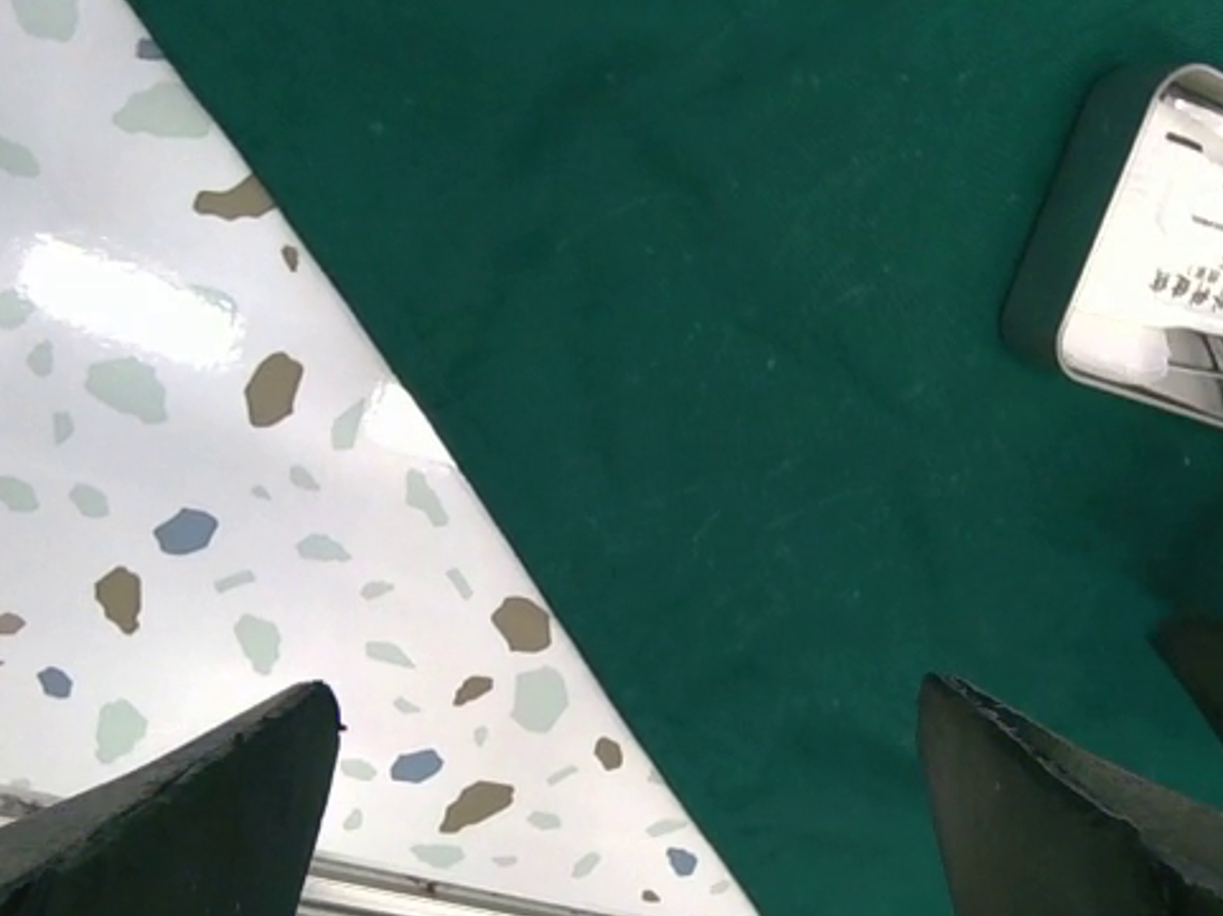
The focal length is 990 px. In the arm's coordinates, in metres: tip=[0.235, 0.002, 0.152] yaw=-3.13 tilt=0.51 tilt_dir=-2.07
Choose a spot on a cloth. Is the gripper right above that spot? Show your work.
Cloth: pixel (669, 187)
Where the gripper would land: (512, 420)
Offset right in the picture ≈ 0.045 m
Offset up in the picture ≈ 0.060 m
Picture right, in the arm's axes = (cos(yaw), sin(yaw)) = (cos(-3.13), sin(-3.13)) = (-1.000, -0.012)
Picture up, in the arm's axes = (-sin(yaw), cos(yaw)) = (0.012, -1.000)
Move = offset right × picture right + offset up × picture up = 0.045 × (-1.000, -0.012) + 0.060 × (0.012, -1.000) = (-0.044, -0.061) m
New position = tip + move = (0.235, 0.002) + (-0.044, -0.061) = (0.191, -0.059) m
Length of the move = √((-0.044)² + (-0.061)²) = 0.075 m
Lined up (within 0.02 m)? 0.075 ≥ 0.02, so no
